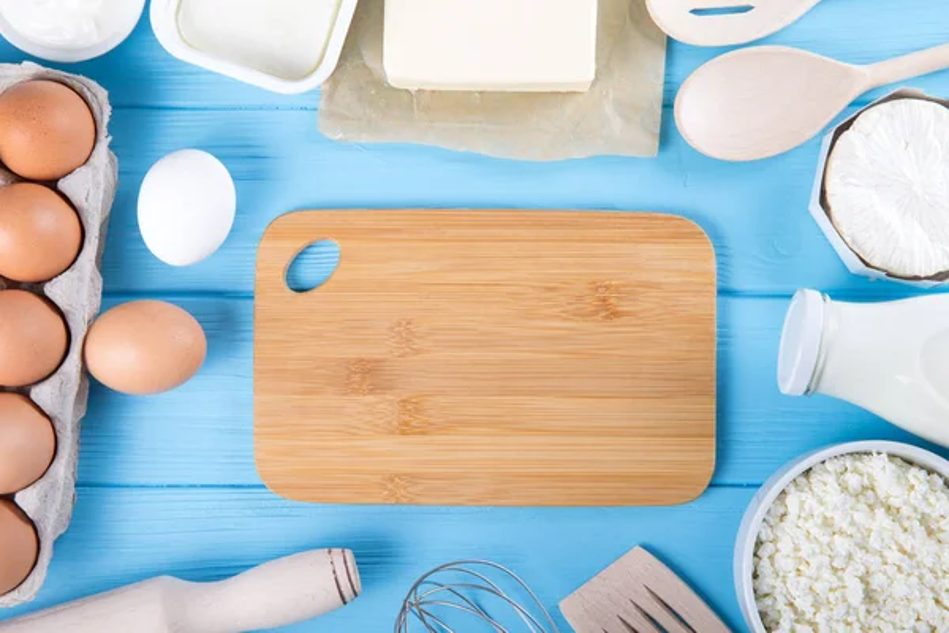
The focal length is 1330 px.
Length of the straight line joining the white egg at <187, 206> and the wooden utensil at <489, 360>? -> 16.3cm
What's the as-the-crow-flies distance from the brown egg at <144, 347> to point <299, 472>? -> 10.2cm
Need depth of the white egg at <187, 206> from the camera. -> 62.4cm
